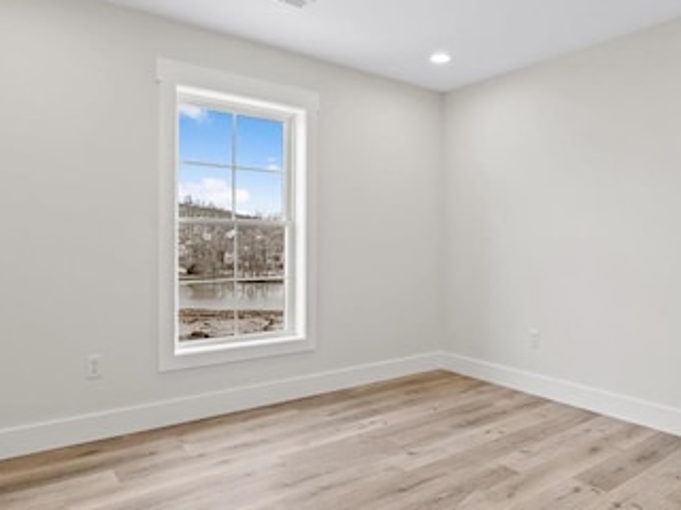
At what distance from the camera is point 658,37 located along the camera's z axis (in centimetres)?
304

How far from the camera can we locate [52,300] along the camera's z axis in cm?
311

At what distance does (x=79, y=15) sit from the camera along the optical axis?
317cm

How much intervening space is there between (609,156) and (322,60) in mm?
2205

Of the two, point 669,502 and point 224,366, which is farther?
point 224,366

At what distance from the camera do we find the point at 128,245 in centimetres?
332

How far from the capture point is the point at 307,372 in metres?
4.00

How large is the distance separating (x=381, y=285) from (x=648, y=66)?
8.19 ft

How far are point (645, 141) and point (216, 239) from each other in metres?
2.92

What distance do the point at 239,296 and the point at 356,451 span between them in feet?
4.95

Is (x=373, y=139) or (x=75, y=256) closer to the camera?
(x=75, y=256)

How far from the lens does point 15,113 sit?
302cm

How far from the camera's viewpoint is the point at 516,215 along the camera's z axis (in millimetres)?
4017

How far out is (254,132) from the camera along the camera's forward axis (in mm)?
3929

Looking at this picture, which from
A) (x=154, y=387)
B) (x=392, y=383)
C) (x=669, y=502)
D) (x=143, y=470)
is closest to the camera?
(x=669, y=502)

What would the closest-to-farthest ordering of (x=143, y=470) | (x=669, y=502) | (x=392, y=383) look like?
(x=669, y=502) < (x=143, y=470) < (x=392, y=383)

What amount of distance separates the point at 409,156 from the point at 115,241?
7.87ft

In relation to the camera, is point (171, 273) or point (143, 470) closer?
point (143, 470)

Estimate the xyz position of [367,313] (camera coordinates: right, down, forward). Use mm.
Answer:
(248, 475, 4303)

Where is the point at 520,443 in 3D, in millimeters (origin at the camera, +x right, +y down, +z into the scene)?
(1041, 1073, 2907)

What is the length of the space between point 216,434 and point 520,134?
3023 mm

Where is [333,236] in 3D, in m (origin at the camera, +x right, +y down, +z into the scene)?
(-0.03, -0.14, 4.13)

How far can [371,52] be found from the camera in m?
3.79
